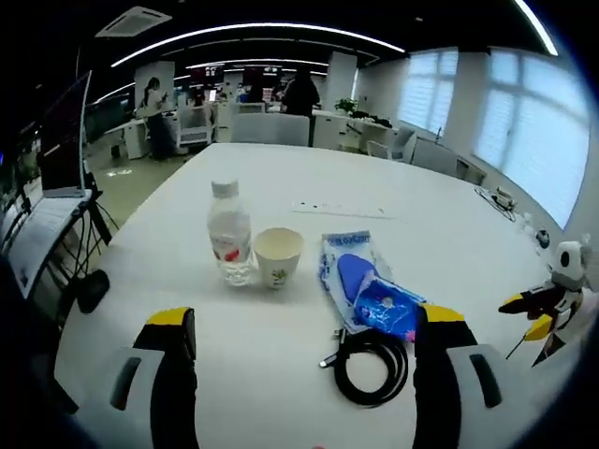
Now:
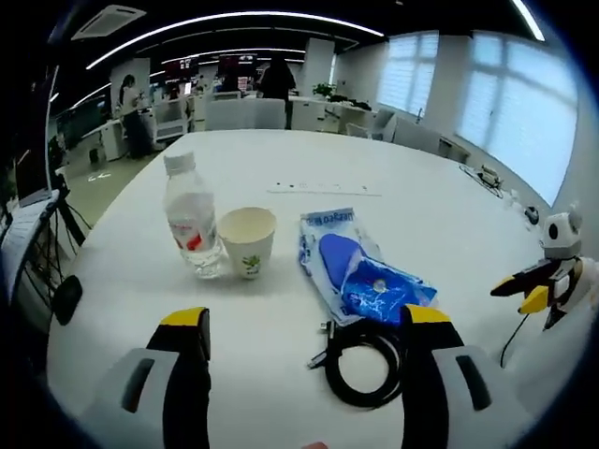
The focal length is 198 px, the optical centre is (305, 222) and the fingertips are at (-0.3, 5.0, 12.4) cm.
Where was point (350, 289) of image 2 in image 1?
[361, 303]
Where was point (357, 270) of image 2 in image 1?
[369, 288]
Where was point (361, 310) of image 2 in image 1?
[369, 321]
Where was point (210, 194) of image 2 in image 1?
[246, 215]
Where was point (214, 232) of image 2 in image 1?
[249, 247]
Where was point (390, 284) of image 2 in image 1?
[397, 302]
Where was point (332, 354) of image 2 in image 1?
[341, 357]
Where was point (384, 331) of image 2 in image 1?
[387, 341]
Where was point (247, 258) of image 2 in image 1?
[276, 271]
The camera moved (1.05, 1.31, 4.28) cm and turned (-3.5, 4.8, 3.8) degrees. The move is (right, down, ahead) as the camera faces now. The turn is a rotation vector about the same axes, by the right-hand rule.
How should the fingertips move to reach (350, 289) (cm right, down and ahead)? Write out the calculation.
In image 1: (361, 303)
Lens distortion: small
Without the rotation = (361, 303) rotated by (3.5, -4.8, -3.8) degrees = (347, 285)
Disparity in y = 285 - 289 = -4 px, too small to triangulate
Depth by eye ≈ 22.8 cm
Right of the camera ≈ 5.5 cm
Down from the camera ≈ 8.2 cm
Offset = (right, down, depth) - fingertips = (5.5, 8.2, 22.8) - (-0.3, 5.0, 12.4) = (5.8, 3.2, 10.4) cm
Would closing now pinch that exact spot? no
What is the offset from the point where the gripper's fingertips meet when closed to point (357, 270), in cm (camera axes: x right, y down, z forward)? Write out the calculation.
In image 1: (369, 288)
Lens distortion: small
Without the rotation = (369, 288) rotated by (3.5, -4.8, -3.8) degrees = (354, 270)
Disparity in x = 354 - 357 = -3 px, too small to triangulate
Depth by eye ≈ 23.5 cm
Right of the camera ≈ 6.4 cm
Down from the camera ≈ 6.0 cm
Offset = (right, down, depth) - fingertips = (6.4, 6.0, 23.5) - (-0.3, 5.0, 12.4) = (6.7, 1.0, 11.1) cm
Would closing now pinch that exact spot? no
